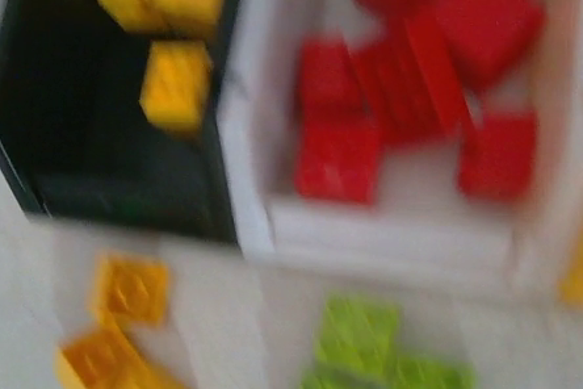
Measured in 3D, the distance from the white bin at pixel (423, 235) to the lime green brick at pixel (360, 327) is 4.9 centimetres.
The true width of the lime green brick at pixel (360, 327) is 3.1 centimetres.
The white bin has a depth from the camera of 19.1 centimetres.
